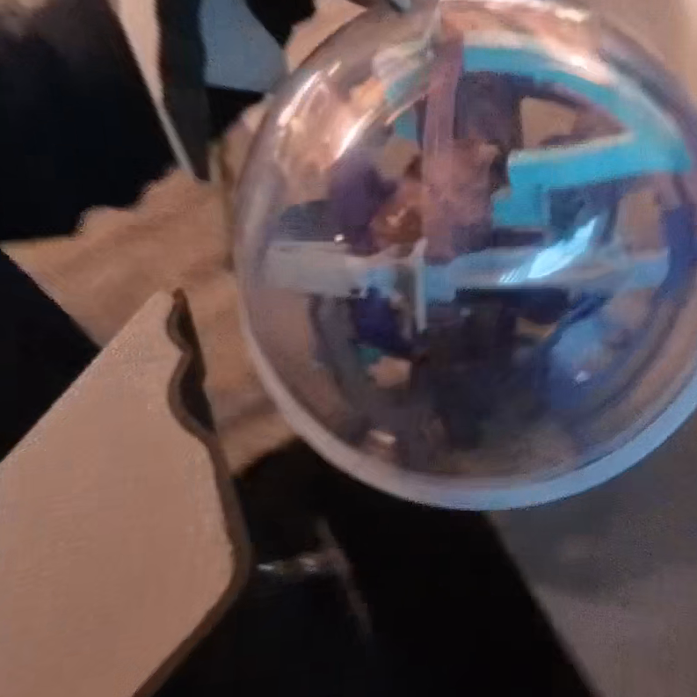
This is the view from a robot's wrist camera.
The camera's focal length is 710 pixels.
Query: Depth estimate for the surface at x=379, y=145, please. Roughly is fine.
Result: 18 cm
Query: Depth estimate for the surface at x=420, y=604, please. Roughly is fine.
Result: 26 cm
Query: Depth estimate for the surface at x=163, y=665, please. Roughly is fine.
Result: 7 cm
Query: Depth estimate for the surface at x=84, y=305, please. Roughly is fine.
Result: 209 cm
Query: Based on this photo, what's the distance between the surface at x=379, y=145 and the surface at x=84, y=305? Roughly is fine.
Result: 202 cm
